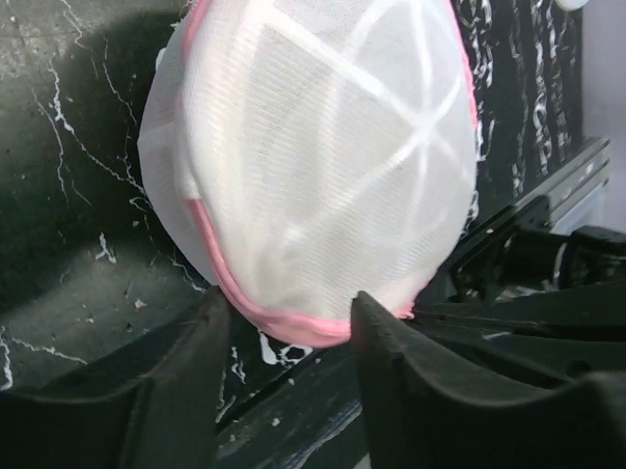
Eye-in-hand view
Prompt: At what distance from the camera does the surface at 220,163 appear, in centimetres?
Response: The surface at 220,163 sits about 12.0 cm away.

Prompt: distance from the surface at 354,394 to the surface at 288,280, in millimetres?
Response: About 252 mm.

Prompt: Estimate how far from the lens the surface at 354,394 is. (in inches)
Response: The surface at 354,394 sits about 14.4 in away.

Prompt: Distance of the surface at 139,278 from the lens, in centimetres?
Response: 23.1 cm.

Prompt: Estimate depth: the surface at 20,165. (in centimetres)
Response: I'd estimate 18.9 cm.

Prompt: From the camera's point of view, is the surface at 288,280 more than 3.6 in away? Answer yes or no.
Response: yes

